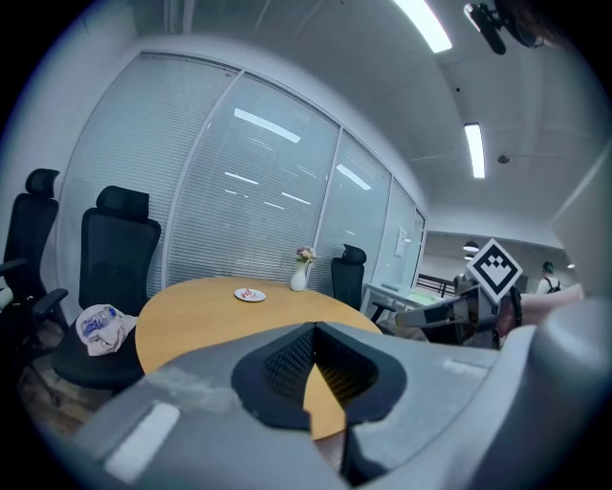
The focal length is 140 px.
[request] Give the depth of the spot at (424, 181) relative to the camera. Give it in cm.
[reply] 276.8 cm
[request] Distance of the spot at (340, 294) from camera < 160 cm? Answer yes or no.
[reply] yes
[request] Tell me the distance between the camera and the spot at (273, 119). Give it in cm.
[reply] 92.4 cm
[request] The spot at (420, 256) is how far from the camera, in cm?
[reply] 290.1 cm
[request] Range to the spot at (267, 224), in cm?
[reply] 103.5 cm
[request] Please tell me the depth of the spot at (417, 257) as seen from the camera. Give it in cm.
[reply] 289.3 cm
[request] Estimate, in the real 3D scene, the distance from the spot at (340, 294) to the spot at (417, 257). Give it in cm.
[reply] 284.3 cm
[request] So how far away from us is the spot at (218, 211) in this picture, in cm?
[reply] 85.0 cm
